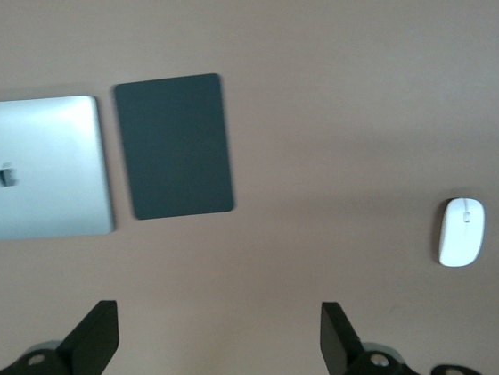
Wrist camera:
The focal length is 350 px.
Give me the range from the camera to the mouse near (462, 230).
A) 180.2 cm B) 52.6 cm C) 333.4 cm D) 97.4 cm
B)
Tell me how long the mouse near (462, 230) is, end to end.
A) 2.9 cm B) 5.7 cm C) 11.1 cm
C)
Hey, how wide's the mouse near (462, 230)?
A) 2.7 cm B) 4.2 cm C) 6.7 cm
C)
